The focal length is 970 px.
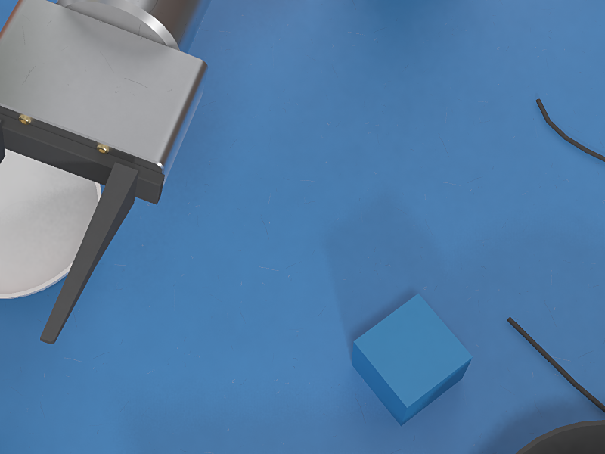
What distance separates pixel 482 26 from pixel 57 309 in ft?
1.836

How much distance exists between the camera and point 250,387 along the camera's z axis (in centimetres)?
71.3

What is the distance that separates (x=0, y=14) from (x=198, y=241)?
284 mm

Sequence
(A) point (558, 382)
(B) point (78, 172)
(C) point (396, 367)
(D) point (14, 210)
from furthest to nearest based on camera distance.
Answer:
(D) point (14, 210) > (A) point (558, 382) > (C) point (396, 367) > (B) point (78, 172)

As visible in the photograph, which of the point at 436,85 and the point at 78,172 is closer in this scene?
the point at 78,172

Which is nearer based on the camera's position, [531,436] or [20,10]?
[20,10]

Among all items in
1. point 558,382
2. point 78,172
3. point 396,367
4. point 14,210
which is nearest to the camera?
point 78,172

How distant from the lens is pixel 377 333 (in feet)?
2.191

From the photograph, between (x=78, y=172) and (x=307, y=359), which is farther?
(x=307, y=359)

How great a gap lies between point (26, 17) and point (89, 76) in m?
0.039

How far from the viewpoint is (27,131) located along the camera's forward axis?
402mm

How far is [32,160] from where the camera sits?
76.9 centimetres

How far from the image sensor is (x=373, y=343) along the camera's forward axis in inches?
26.18

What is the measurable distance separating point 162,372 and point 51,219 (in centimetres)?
15.5

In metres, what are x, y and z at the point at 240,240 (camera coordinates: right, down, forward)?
(-0.048, 0.011, 0.760)

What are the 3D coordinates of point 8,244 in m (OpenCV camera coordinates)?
(-0.229, 0.013, 0.759)

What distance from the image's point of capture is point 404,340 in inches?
26.19

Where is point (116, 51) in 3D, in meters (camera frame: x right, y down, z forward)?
(-0.081, -0.076, 0.421)

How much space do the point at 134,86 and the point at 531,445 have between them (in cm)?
34.1

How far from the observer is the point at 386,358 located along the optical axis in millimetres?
661

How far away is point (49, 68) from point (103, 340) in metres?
0.357

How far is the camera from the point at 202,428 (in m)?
0.702

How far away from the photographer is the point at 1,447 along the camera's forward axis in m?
0.700
